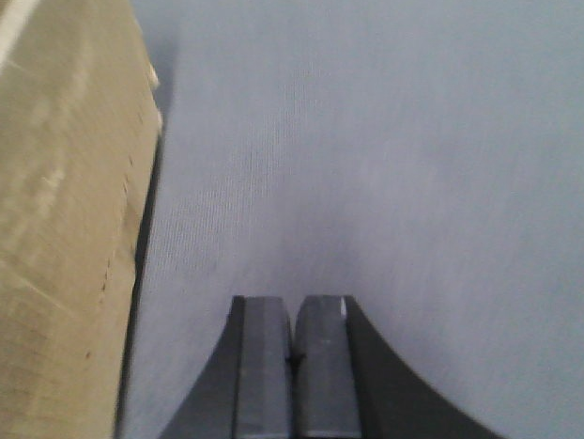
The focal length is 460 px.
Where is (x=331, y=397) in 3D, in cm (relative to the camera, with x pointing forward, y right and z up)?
(8.4, 0.7, -3.2)

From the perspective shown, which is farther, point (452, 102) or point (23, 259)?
point (452, 102)

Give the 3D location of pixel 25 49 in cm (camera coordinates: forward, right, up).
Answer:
(15.7, -9.1, 5.8)

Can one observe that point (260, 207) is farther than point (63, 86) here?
Yes

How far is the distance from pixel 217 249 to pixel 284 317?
0.270m

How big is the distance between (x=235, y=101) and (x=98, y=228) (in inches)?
9.62

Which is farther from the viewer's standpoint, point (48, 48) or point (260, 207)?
point (260, 207)

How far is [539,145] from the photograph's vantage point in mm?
411

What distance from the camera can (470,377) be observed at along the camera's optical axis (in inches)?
12.67

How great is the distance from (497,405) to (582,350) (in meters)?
0.065

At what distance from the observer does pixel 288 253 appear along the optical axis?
36.4 cm

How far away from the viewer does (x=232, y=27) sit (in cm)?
50.8

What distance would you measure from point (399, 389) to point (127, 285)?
27.5 centimetres

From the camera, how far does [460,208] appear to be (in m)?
0.368

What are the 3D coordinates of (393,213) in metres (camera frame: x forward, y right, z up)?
(0.372, 0.082, 0.005)

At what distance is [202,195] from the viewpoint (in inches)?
15.53

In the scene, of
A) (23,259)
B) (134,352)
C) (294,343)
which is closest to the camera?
(294,343)

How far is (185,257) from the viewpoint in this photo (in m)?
0.364

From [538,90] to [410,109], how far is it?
133 millimetres

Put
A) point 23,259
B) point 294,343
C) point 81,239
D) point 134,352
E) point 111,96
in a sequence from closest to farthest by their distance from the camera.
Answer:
point 294,343, point 23,259, point 81,239, point 111,96, point 134,352

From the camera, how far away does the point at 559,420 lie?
287mm

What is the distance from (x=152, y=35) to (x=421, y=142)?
31.2cm

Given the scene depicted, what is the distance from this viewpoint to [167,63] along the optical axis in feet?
1.566
